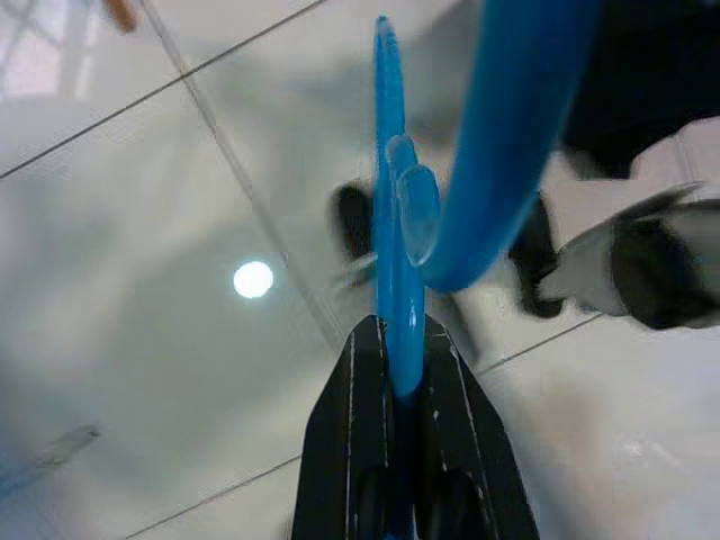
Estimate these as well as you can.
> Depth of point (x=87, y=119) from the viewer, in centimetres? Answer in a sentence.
Point (x=87, y=119) lies at roughly 58.5 centimetres from the camera.
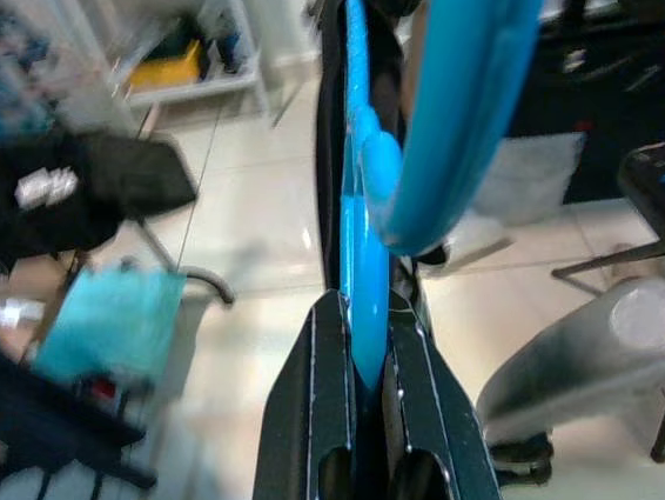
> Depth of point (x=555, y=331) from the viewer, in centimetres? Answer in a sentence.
Point (x=555, y=331) lies at roughly 50.2 centimetres from the camera.
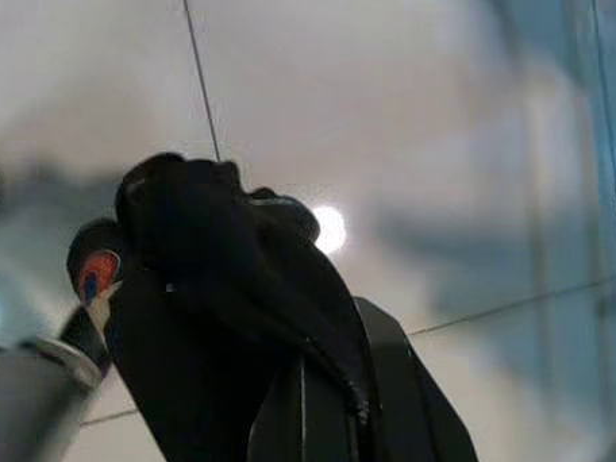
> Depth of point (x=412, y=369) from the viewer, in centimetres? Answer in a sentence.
Point (x=412, y=369) lies at roughly 8.1 centimetres from the camera.
